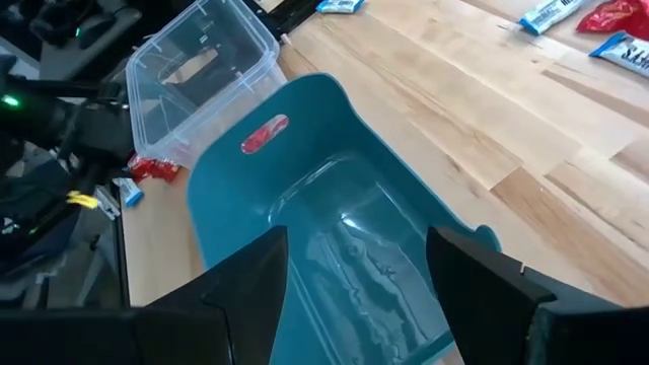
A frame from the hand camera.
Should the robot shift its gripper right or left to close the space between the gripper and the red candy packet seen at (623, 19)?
Right.
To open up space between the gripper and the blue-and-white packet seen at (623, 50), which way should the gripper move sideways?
Left.
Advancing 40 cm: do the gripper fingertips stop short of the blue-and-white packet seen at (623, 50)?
No.
